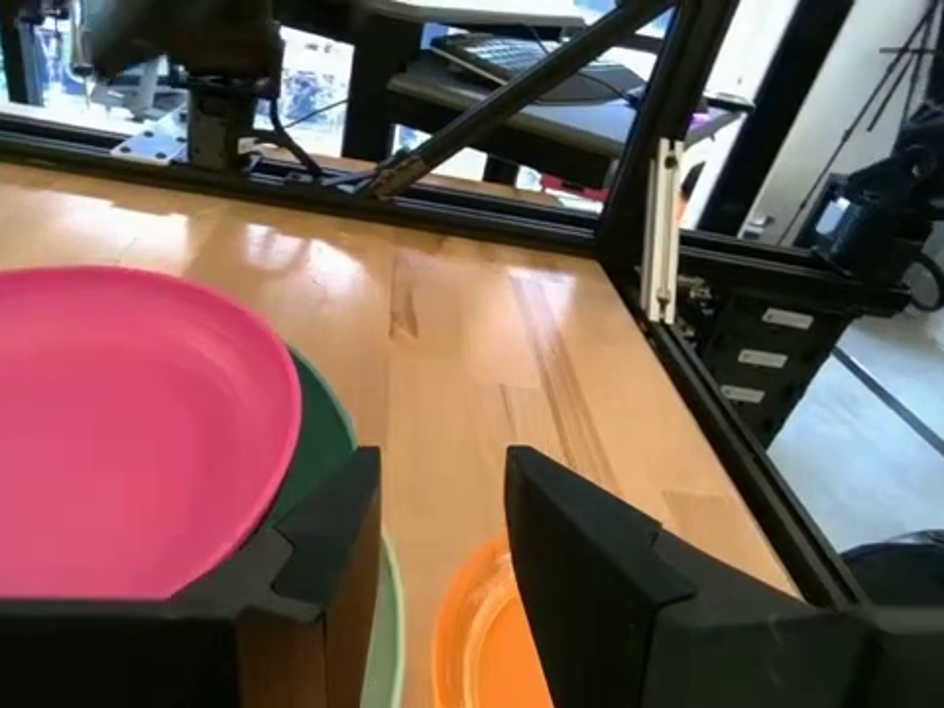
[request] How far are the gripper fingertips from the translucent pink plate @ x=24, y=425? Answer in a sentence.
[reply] The gap between the jaw tips and the translucent pink plate is about 18.6 cm.
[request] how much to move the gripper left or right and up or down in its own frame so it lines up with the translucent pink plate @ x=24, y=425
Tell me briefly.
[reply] It's 14.1 cm to the left and 4.6 cm down.
